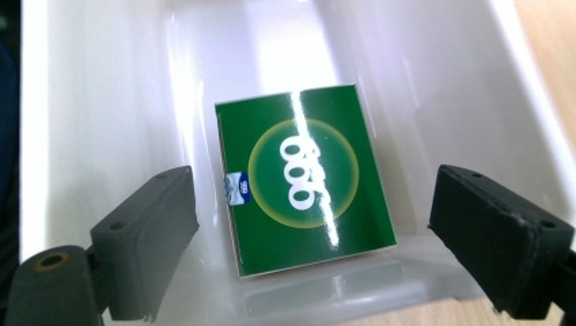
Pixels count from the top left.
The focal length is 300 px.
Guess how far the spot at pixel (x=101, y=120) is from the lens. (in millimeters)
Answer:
132 millimeters.
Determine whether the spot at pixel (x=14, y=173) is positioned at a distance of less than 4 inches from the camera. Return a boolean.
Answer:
False
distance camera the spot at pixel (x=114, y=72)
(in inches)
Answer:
6.0 inches.
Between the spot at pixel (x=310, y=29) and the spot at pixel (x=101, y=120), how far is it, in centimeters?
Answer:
18.1 centimeters.
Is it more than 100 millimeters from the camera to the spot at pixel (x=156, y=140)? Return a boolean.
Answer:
True
